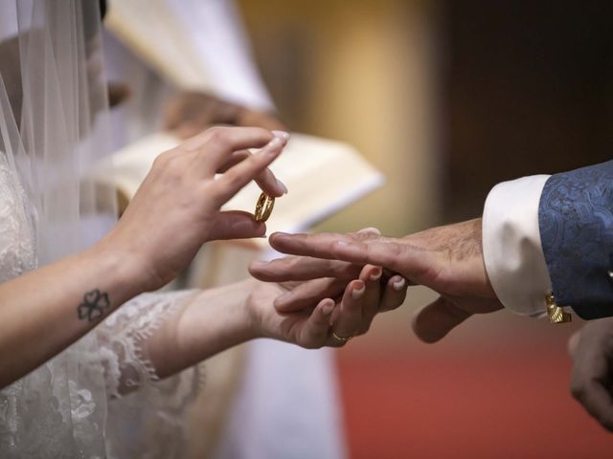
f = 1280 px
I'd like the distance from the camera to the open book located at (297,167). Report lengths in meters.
1.36 m

